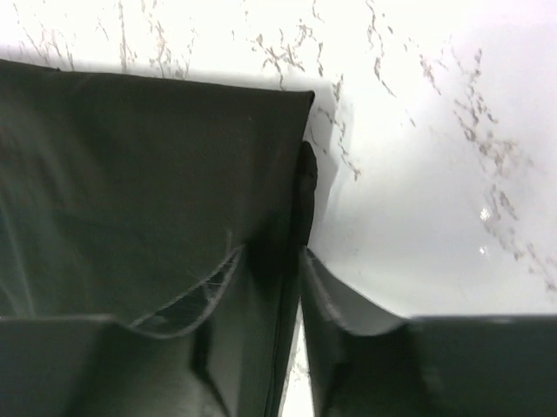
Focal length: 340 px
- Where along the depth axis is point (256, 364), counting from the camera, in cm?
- Estimated at 17.3 cm.
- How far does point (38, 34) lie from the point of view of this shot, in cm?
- 19.9 cm from the camera.
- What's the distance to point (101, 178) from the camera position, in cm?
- Close to 17.5 cm.
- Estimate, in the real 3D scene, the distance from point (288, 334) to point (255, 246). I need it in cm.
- 4.6 cm
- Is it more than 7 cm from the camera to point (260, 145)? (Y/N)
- Y
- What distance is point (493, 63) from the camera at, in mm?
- Close to 108 mm.
